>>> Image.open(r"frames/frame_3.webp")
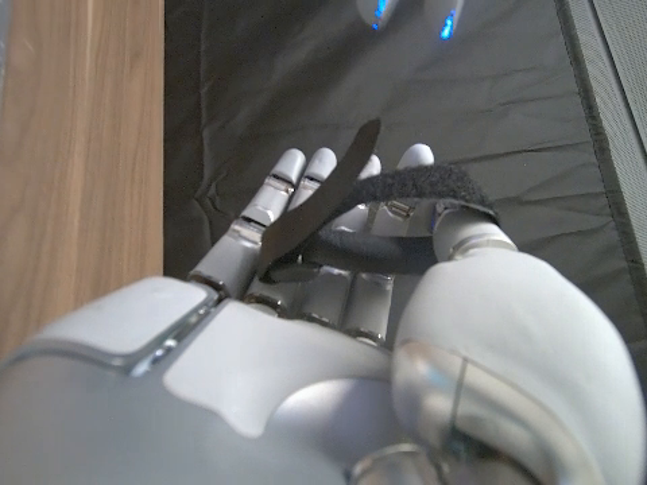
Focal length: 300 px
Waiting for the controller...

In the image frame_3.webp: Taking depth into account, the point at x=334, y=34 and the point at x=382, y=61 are 107 mm apart.
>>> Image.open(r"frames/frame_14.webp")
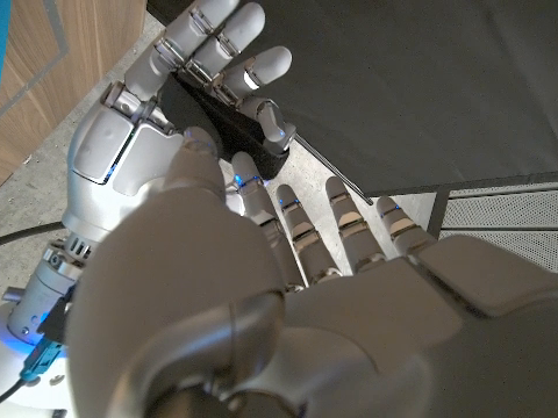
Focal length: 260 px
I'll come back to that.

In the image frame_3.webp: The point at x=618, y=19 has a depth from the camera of 1126 mm.
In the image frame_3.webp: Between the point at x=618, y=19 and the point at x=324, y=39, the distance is 1368 mm.
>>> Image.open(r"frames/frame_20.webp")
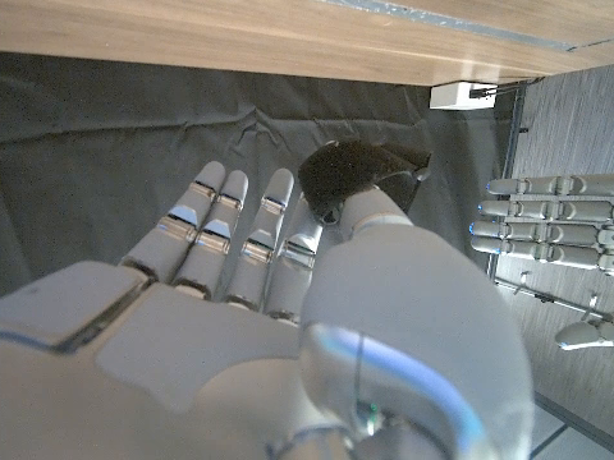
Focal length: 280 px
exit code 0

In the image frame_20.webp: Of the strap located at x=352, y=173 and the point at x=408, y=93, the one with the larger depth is the point at x=408, y=93.
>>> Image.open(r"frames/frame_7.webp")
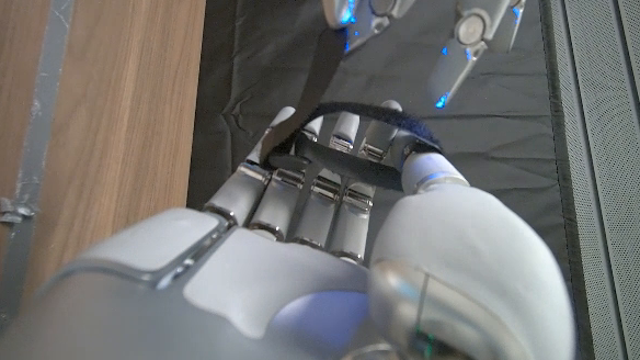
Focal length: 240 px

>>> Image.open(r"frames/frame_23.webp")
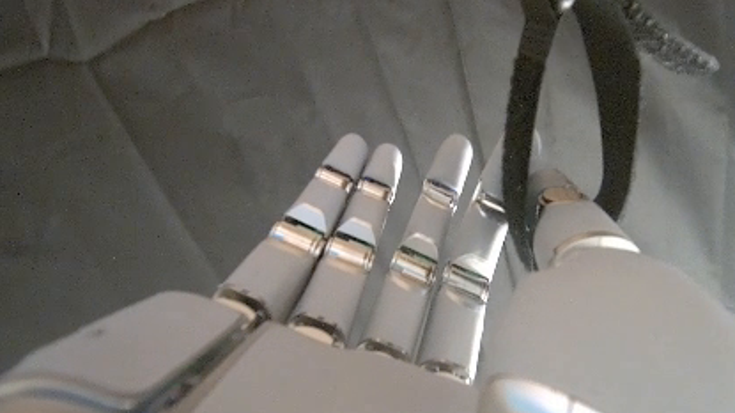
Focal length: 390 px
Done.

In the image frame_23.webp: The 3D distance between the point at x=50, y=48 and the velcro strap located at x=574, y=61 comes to 597 mm.
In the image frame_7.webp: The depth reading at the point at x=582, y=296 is 504 mm.
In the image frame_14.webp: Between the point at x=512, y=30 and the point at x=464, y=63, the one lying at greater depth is the point at x=464, y=63.
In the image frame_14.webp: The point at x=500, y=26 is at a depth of 375 mm.
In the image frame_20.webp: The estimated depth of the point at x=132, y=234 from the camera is 455 mm.
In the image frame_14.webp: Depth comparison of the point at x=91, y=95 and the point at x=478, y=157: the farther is the point at x=91, y=95.
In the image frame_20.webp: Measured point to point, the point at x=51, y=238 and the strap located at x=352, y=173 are 510 mm apart.
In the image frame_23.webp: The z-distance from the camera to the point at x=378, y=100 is 508 mm.
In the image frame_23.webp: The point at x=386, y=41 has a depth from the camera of 495 mm.
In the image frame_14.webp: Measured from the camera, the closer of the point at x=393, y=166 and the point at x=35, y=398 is the point at x=35, y=398.
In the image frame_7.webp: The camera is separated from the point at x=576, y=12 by 1144 mm.
